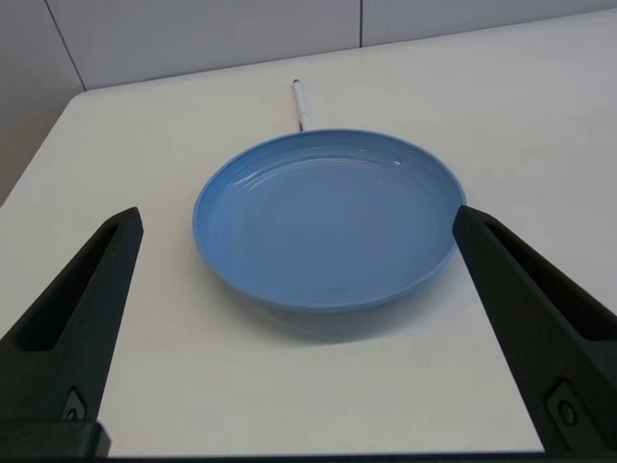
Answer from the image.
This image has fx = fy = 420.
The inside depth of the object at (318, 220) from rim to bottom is 2.3 cm.
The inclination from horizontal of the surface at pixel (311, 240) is 2 degrees.
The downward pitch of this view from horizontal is 43 degrees.
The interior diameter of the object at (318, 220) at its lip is 19.0 cm.
